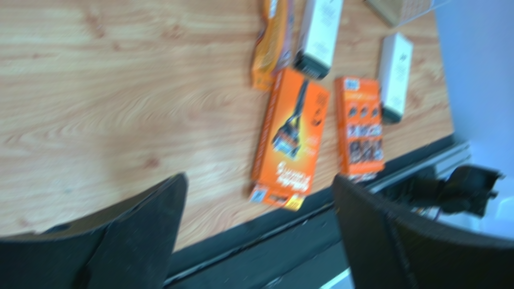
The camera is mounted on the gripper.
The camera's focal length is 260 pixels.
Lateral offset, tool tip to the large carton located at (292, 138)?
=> 1.9 in right
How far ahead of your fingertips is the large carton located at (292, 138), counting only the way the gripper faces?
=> approximately 7.2 in
